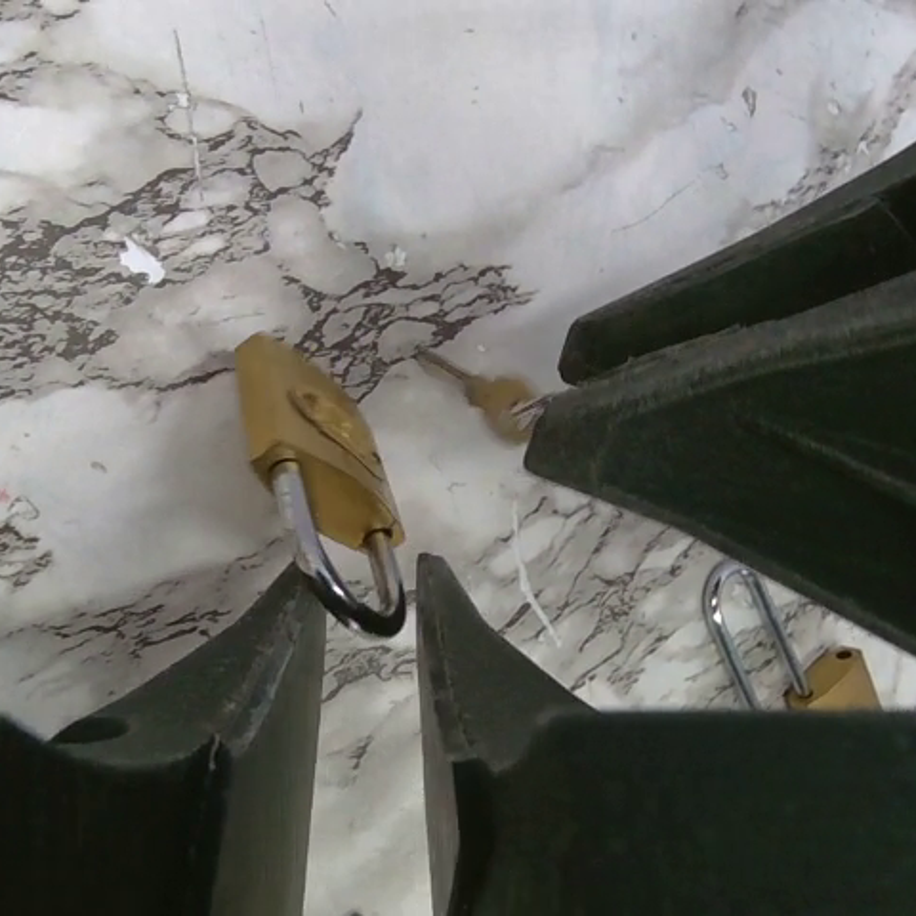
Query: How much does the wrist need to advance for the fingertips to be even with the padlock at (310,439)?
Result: The forward distance from the fingertips along the approach axis to the padlock at (310,439) is 1.8 centimeters.
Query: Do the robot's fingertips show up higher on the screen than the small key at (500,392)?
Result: No.
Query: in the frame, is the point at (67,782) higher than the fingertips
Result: No.
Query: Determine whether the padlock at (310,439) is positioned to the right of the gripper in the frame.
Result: no
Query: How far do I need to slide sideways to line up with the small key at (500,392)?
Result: Laterally, the small key at (500,392) lies away from the gripper tips by 2.9 centimeters to the right.
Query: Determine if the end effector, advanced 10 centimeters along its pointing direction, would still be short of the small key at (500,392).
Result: no
